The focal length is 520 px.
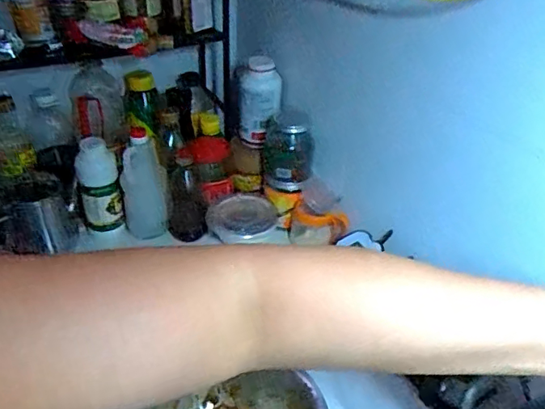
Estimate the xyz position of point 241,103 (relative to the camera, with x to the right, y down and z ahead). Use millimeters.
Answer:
(-62, -201, 1026)

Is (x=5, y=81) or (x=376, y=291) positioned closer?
(x=376, y=291)

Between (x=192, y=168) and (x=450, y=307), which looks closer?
(x=450, y=307)

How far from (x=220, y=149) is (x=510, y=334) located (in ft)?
2.592

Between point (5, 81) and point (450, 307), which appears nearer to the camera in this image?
point (450, 307)

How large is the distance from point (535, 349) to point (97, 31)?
31.82 inches

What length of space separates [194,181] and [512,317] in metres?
0.753

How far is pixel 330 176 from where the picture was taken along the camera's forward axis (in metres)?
0.977

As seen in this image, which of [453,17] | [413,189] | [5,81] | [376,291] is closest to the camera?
[376,291]

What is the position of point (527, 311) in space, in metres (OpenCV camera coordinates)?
(0.162, 0.068, 0.328)

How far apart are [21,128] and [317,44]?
1.826 feet

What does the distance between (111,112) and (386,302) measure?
0.889 m

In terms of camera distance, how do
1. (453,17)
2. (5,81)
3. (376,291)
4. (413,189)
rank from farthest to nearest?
1. (413,189)
2. (5,81)
3. (453,17)
4. (376,291)

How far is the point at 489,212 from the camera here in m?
0.874

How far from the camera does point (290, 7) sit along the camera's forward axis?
0.927 m

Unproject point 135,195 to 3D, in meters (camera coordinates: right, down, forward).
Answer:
(-0.258, -0.018, 0.973)

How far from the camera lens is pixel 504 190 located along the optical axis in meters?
0.837

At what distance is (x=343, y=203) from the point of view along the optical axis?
98.8 centimetres

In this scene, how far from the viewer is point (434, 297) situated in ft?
1.086

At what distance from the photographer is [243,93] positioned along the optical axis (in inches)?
39.92

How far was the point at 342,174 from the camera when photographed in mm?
971

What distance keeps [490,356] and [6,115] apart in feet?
2.847

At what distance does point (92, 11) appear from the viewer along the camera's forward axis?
0.862 meters
